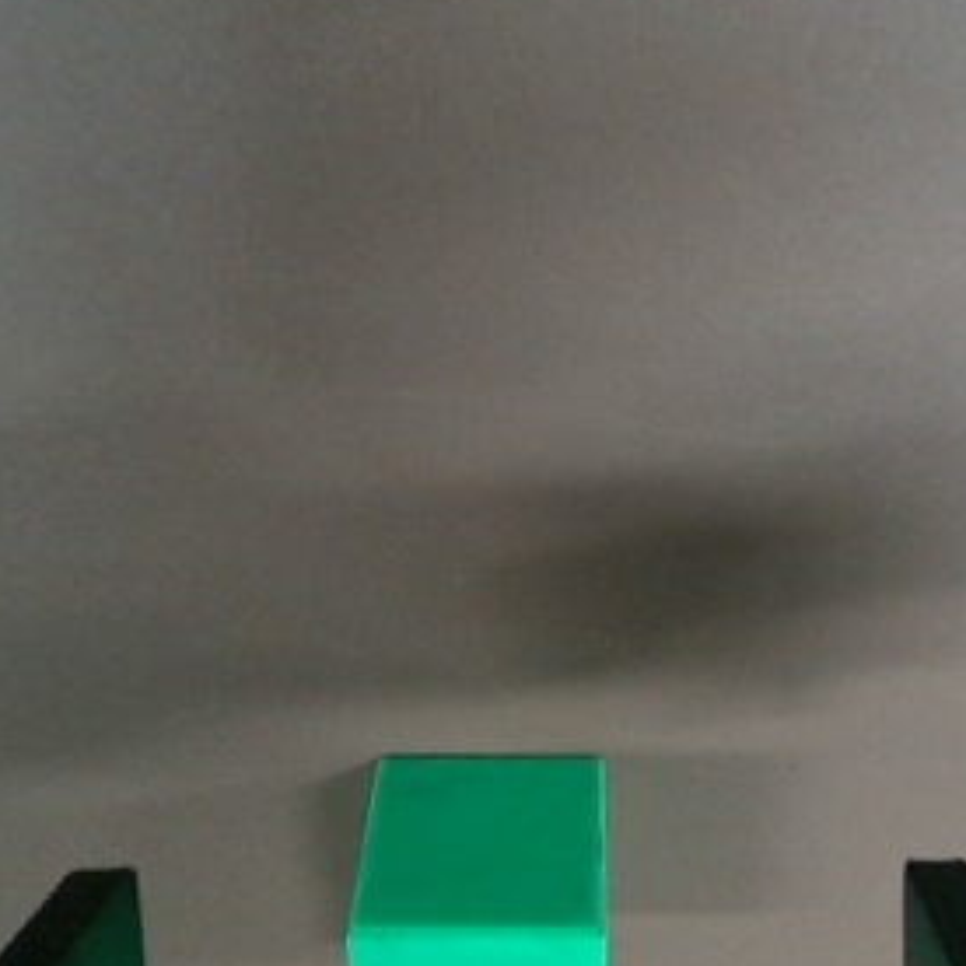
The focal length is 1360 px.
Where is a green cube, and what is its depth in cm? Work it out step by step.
Position in the image: (484, 929)
Endpoints: (348, 931), (607, 931)
Apparent size = 607 - 348 = 259 px
Actual size ~ 3.5 cm
Depth = focal length * actual size / apparent size = 1360 * 3.5 / 259 = 18.4 cm
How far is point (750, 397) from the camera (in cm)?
18.0
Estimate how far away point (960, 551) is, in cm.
19.2
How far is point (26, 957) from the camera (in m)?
0.129
